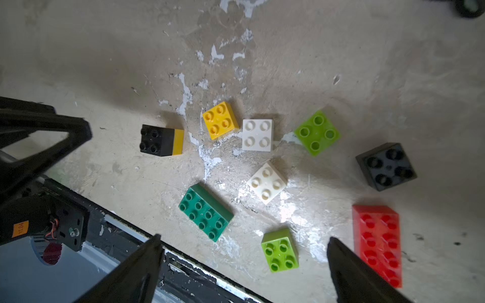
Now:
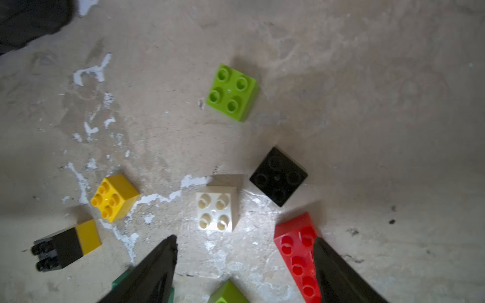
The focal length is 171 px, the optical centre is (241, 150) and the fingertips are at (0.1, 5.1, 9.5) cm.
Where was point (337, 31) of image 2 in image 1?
out of view
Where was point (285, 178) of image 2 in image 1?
[401, 171]
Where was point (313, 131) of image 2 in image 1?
[428, 146]
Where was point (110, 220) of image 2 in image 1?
[210, 137]
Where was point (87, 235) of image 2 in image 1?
[178, 141]
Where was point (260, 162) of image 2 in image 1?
[370, 150]
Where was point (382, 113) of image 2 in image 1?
out of view
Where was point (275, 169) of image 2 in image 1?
[395, 160]
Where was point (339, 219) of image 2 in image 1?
[412, 222]
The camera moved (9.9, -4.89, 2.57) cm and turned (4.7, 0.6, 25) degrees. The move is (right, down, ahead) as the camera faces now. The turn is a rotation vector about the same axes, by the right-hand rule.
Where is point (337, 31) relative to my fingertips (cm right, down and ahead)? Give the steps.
In image 1: out of view, so can't triangulate
Estimated depth ≈ 12.6 cm
Right of the camera ≈ 7.1 cm
Down from the camera ≈ -8.3 cm
From the fingertips = (right, down, depth) − fingertips = (7.1, -8.3, 12.6) − (0.1, 5.1, 9.5) = (7.0, -13.4, 3.1) cm
Would the fingertips close on that exact spot? no
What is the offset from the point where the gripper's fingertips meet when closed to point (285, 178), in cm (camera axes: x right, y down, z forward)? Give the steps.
In image 1: (401, 171)
Lens distortion: small
With the camera's turn undone = (401, 171) rotated by (-4.7, -0.6, -25) degrees = (394, 116)
Parallax in x = 394 − 285 = 109 px
Pixels from centre = 394 − 241 = 153 px
Depth = (focal length × move right − pixels from centre × move ahead) / parallax = (171 × 9.9 − 153 × 2.57) / 109 = (1692.9 − 393.21) / 109 = 1299.69 / 109 = 11.9 cm
Right of the camera ≈ 3.1 cm
Down from the camera ≈ 1.8 cm
From the fingertips = (right, down, depth) − fingertips = (3.1, 1.8, 11.9) − (0.1, 5.1, 9.5) = (3.0, -3.3, 2.4) cm
Would the fingertips close on that exact spot? no
